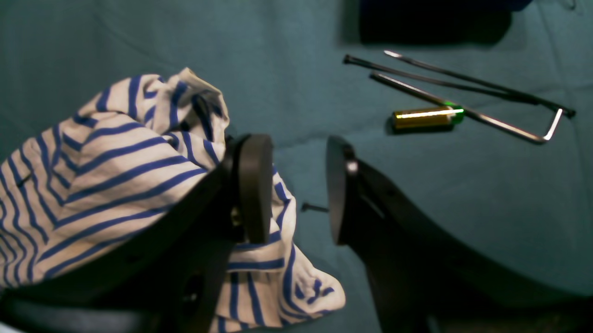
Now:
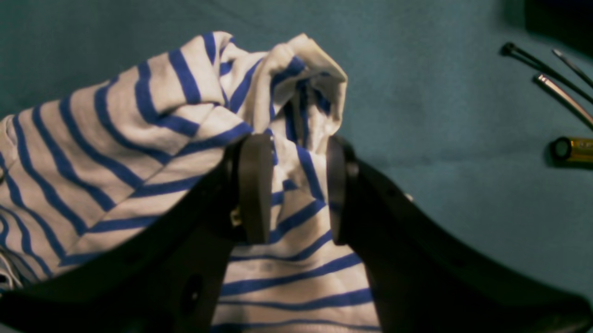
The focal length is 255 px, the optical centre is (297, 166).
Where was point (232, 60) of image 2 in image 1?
[157, 90]
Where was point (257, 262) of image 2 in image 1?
hidden
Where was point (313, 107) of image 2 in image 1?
[212, 113]
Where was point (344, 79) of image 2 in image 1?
[220, 93]
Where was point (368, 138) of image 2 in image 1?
[258, 130]
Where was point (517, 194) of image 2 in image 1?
[370, 158]
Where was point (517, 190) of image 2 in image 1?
[370, 155]
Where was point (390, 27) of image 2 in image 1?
[266, 56]
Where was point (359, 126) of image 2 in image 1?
[251, 122]
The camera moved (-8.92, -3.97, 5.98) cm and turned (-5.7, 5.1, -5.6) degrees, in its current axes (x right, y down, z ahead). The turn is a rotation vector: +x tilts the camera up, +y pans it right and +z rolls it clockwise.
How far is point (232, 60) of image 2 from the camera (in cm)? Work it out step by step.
Match in image 1: (157, 90)
Lens distortion: small
Without the rotation = (157, 90) rotated by (5.7, -5.1, 5.6) degrees = (130, 40)
Shift in x = 130 - 232 = -102 px
Pixels from centre = 130 - 297 = -167 px
Depth = (focal length * move right - pixels from centre * move ahead) / shift = (255 * (-8.92) - (-167) * 5.98) / (-102) = (-2274.6 - (-998.66)) / (-102) = -1275.94 / (-102) = 12.5 cm
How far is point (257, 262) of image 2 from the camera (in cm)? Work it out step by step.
Match in image 1: hidden, so can't triangulate
Depth: about 13.2 cm
